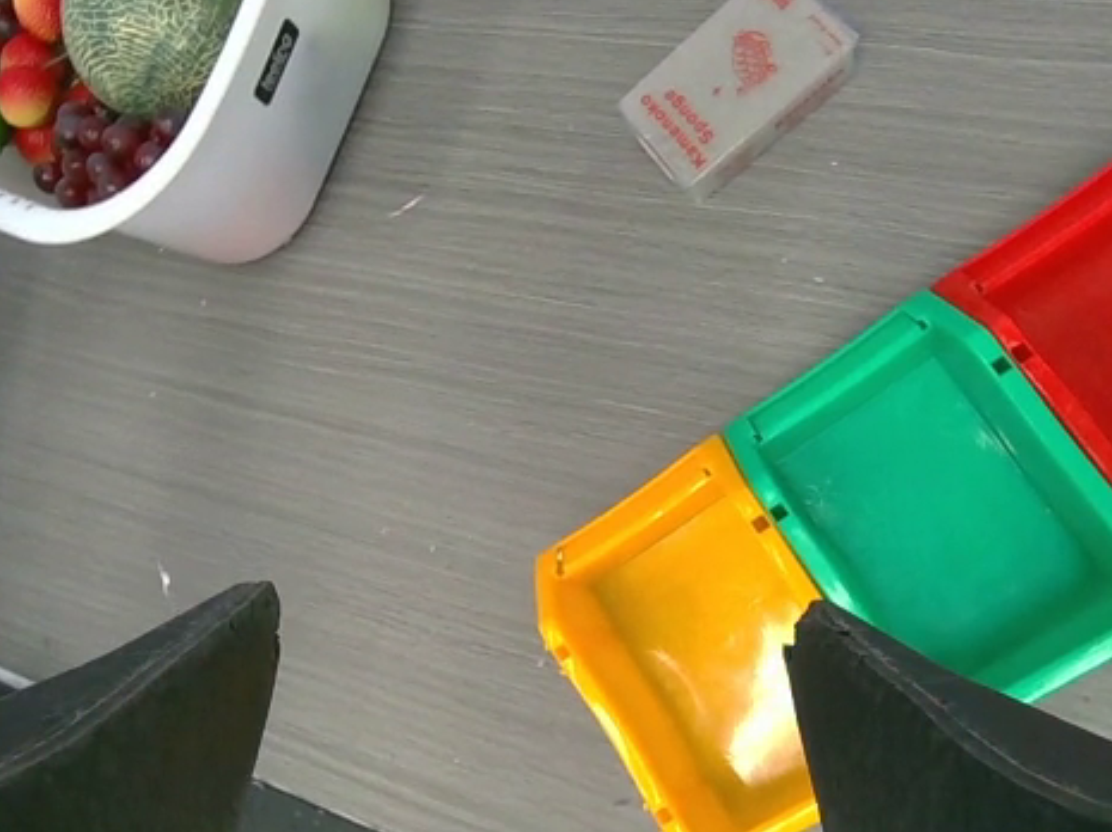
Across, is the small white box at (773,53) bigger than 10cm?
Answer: no
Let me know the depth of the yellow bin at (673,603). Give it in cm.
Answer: It's 50.8cm away.
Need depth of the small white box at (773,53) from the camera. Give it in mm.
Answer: It's about 488mm away.
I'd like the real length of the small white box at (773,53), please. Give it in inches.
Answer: About 4.5in.
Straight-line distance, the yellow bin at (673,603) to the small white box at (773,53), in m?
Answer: 0.295m or so.
